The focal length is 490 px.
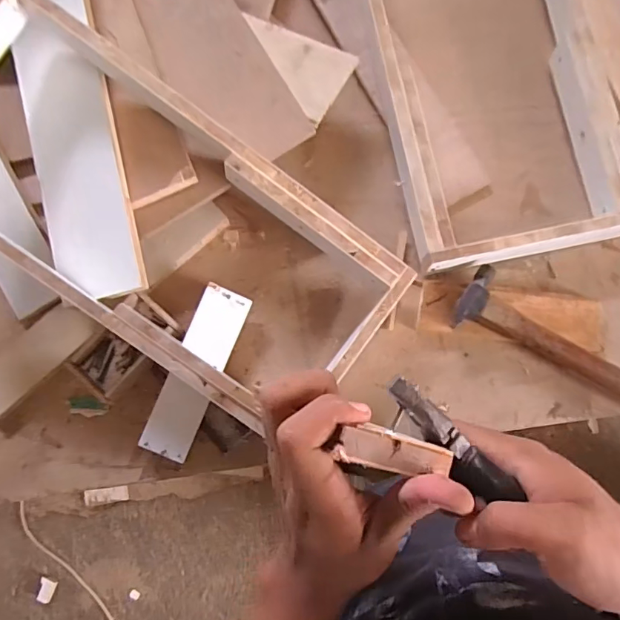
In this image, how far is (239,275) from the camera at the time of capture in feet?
2.34

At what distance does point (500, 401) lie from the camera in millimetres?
645

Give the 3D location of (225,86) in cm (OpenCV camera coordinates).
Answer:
(-11.3, -28.5, 67.8)

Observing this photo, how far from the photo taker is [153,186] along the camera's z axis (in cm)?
66.2

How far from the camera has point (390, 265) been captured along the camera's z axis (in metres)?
0.64

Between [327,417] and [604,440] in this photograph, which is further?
[604,440]

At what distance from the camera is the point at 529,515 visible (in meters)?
0.24

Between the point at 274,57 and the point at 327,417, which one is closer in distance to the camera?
the point at 327,417

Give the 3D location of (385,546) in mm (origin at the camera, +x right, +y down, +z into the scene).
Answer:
(41, 129, 253)

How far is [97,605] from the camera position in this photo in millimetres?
1203

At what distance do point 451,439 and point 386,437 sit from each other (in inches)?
1.57

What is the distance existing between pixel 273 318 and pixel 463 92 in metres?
0.43

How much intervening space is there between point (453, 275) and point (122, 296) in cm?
44.6

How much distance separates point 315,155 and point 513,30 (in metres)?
0.33

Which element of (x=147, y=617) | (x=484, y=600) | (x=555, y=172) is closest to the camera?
(x=484, y=600)

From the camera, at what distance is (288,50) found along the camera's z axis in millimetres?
711

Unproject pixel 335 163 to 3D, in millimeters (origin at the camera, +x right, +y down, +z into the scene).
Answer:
(34, -205, 747)

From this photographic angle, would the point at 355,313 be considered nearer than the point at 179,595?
Yes

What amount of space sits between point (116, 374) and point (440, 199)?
48.8 centimetres

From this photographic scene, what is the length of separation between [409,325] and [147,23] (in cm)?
54.1

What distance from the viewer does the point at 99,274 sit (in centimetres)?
68.1

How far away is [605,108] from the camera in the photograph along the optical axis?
2.236 ft

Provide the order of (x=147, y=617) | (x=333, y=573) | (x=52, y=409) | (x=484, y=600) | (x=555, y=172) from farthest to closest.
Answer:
1. (x=147, y=617)
2. (x=555, y=172)
3. (x=52, y=409)
4. (x=484, y=600)
5. (x=333, y=573)
